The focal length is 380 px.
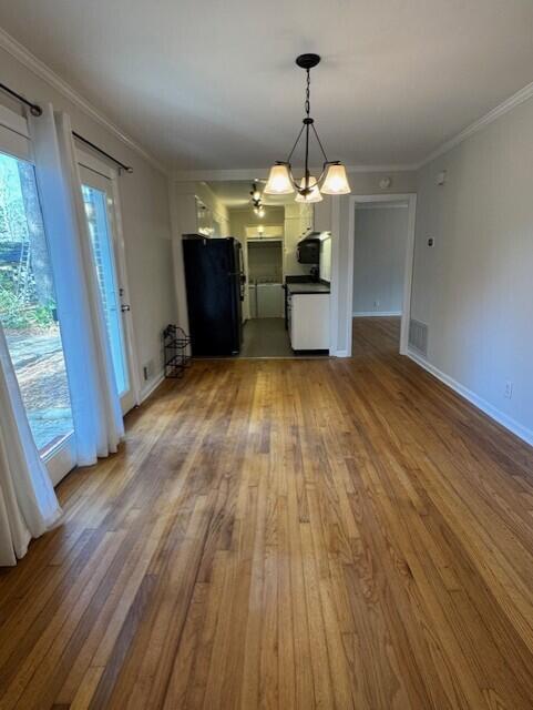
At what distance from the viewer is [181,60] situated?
220cm

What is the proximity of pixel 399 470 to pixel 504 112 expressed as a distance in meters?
2.85

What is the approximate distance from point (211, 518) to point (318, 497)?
0.62m

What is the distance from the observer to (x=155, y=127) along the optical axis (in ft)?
10.8

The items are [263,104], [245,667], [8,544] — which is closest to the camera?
[245,667]

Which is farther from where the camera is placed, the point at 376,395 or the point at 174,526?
the point at 376,395

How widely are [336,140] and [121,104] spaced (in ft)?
6.66

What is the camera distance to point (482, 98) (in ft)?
9.17

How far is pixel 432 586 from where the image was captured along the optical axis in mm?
1573

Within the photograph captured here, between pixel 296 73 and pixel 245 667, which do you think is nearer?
pixel 245 667

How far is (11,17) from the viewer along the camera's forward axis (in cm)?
177

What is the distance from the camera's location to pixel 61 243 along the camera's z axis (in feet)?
7.47

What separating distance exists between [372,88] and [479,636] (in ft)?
10.1

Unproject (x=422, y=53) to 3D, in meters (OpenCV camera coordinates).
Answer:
(0.89, -1.72, 2.16)

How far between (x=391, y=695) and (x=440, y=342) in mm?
3699

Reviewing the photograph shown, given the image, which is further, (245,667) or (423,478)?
(423,478)

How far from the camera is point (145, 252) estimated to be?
4109 millimetres

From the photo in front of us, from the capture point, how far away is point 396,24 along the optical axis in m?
1.88

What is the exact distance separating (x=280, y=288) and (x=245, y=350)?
370 centimetres

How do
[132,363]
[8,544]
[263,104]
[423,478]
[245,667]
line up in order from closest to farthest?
1. [245,667]
2. [8,544]
3. [423,478]
4. [263,104]
5. [132,363]

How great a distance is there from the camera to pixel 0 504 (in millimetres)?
1636

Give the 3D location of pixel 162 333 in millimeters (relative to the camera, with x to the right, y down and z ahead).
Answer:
(-1276, -265, 4637)

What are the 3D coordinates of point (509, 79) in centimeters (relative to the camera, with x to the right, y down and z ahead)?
(160, -182, 250)
